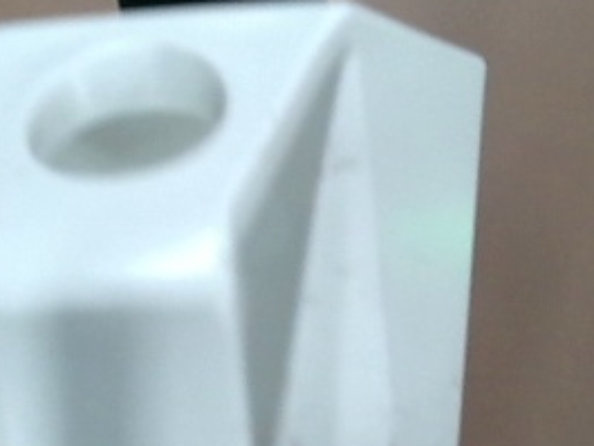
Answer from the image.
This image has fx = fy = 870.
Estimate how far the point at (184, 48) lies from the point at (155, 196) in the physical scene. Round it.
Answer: 3 centimeters.
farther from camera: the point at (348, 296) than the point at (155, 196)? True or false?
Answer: True.
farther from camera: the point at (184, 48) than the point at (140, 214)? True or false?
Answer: True.
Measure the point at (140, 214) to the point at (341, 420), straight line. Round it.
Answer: 5 centimeters.
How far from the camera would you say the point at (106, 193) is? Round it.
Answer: 11 centimeters.
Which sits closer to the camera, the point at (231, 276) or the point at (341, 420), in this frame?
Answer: The point at (231, 276).
